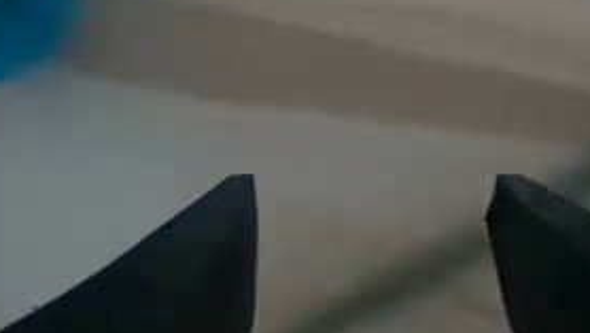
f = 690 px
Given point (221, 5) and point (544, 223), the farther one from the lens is point (221, 5).
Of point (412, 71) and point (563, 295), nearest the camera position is point (563, 295).
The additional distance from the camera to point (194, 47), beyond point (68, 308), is 12.7 cm.
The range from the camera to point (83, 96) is 19.9 cm.
